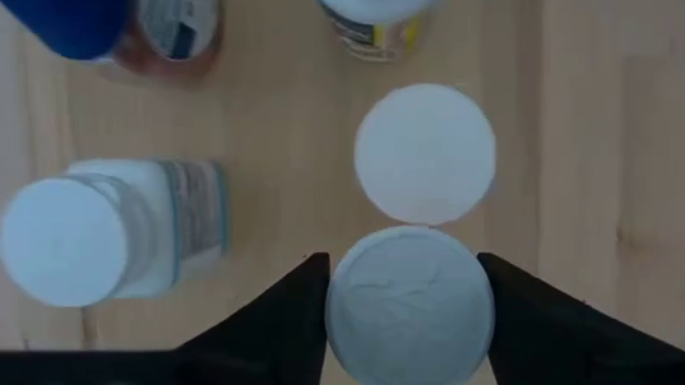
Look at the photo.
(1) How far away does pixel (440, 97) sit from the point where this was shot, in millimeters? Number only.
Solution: 126
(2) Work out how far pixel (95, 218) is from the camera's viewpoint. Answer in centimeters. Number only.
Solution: 12.2
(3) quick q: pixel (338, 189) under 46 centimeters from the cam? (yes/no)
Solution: yes
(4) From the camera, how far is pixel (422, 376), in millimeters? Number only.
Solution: 87
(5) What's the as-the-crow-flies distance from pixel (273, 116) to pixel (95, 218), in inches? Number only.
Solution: 3.8
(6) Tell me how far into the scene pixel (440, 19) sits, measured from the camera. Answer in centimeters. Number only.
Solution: 19.5
